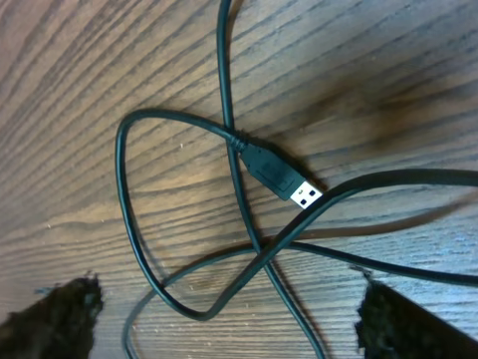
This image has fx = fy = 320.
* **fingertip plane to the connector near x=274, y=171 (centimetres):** 6
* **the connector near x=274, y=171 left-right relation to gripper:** right
